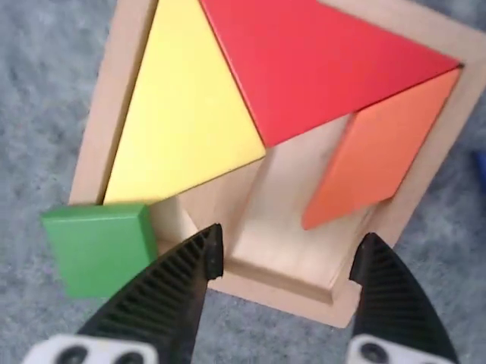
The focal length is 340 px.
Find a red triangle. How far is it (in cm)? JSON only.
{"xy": [319, 61], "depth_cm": 11.2}
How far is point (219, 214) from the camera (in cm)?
13.5
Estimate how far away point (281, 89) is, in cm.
11.5
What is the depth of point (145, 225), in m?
0.12
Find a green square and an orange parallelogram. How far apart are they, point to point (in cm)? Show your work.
Green square: at (99, 246), depth ≈ 12.0 cm
Orange parallelogram: at (372, 155), depth ≈ 12.2 cm
Offset in the image plane ≈ 10.1 cm
Depth offset = 12.2 − 12.0 = 0.2 cm
Distance = √(offset in the image plane² + depth offset²) = √(10.1² + 0.2²) = 10.1 cm
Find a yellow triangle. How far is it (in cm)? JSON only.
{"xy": [183, 114], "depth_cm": 11.7}
